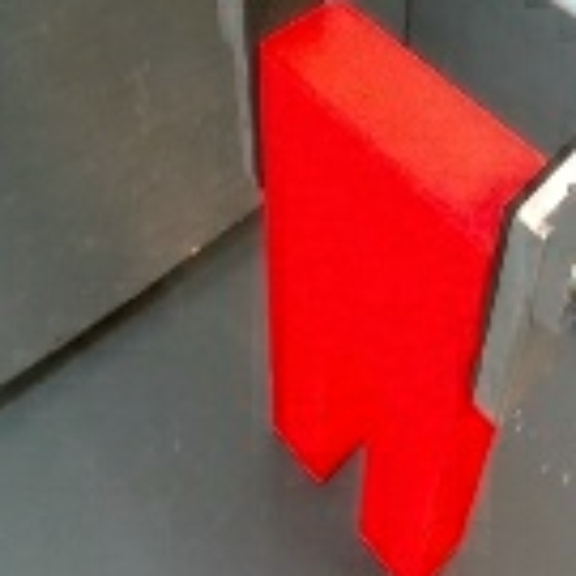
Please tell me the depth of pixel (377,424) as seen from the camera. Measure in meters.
Depth: 0.165 meters.
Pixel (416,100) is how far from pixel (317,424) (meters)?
I get 0.081 meters.
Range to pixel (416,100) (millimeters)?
It's about 138 millimeters away.
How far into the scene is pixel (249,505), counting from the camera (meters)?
Looks like 0.202 meters.
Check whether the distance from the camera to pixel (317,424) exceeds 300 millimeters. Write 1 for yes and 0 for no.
0
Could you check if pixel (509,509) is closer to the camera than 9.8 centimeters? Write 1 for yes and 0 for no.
0
